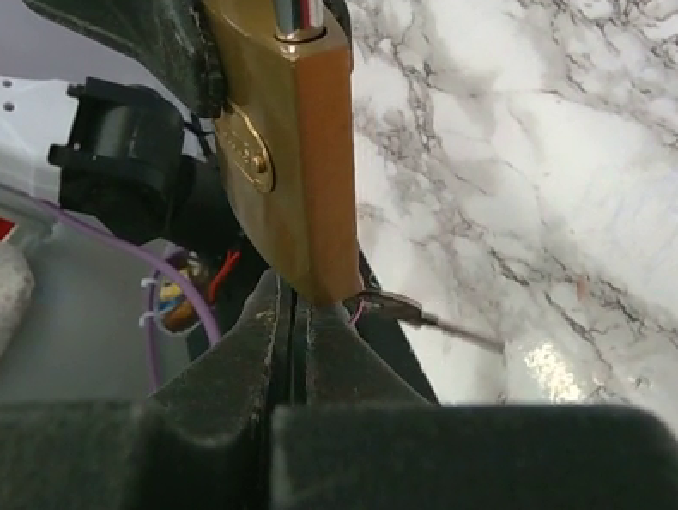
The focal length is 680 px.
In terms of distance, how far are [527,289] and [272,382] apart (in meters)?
0.265

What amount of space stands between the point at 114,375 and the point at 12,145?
0.243 metres

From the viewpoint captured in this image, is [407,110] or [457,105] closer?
[457,105]

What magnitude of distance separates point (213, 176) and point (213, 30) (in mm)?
377

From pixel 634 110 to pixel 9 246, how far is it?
670 mm

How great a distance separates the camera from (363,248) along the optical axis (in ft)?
1.378

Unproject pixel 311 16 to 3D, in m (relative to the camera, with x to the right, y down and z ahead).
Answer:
(-0.004, -0.031, 0.085)

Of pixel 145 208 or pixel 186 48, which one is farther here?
pixel 145 208

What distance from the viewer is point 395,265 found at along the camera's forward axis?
15.61 inches

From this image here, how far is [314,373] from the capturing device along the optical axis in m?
0.090

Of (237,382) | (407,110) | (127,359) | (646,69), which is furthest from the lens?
(127,359)

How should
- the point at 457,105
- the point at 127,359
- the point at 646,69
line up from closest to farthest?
the point at 646,69 → the point at 457,105 → the point at 127,359

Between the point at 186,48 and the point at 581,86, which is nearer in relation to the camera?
the point at 186,48

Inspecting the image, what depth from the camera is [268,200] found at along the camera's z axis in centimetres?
11.0

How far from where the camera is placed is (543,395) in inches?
12.22

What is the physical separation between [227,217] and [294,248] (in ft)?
1.230

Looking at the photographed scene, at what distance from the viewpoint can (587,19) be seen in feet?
1.178

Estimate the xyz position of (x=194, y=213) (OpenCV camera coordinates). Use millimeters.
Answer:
(-99, -28, 459)

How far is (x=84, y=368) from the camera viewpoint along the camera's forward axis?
60.2cm

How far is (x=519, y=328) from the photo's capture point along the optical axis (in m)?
0.329

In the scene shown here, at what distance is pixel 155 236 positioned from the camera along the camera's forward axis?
44.6cm

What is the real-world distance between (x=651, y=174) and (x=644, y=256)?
0.131 ft

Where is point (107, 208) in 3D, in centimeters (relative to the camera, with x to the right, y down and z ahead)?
(-14.5, -2.9, 41.8)
